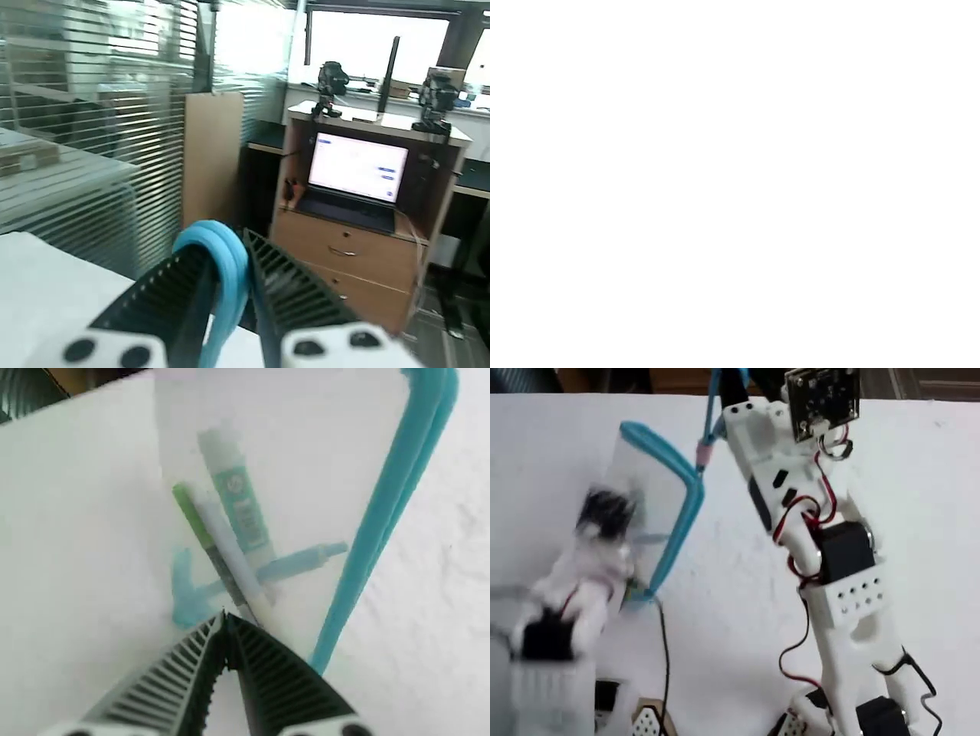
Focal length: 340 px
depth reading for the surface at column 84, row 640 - 299 millimeters
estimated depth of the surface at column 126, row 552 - 316 millimeters
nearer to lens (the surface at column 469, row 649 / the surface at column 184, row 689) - The surface at column 184, row 689
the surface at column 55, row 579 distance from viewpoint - 324 millimeters
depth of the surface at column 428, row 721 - 217 millimeters
